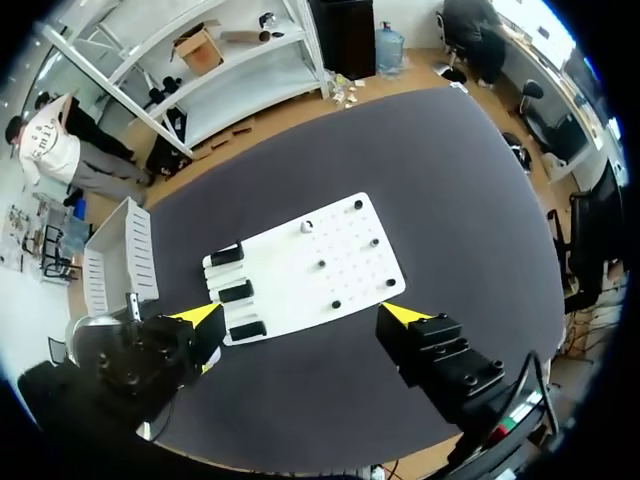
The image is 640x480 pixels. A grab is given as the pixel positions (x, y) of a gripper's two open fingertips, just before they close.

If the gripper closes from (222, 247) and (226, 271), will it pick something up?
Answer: Yes

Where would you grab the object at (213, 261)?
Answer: [[229, 244], [234, 268]]

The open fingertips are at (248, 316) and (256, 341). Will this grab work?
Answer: Yes

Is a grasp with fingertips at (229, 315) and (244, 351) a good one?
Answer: Yes

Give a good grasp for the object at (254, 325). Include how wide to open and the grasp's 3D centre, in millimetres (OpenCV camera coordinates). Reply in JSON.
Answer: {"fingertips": [[247, 316], [255, 342]], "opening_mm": 42, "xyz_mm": [-86, 146, 291]}

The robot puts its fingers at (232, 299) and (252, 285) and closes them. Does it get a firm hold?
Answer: No

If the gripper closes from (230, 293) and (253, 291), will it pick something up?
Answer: No

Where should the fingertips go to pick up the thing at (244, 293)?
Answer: [[238, 279], [245, 305]]

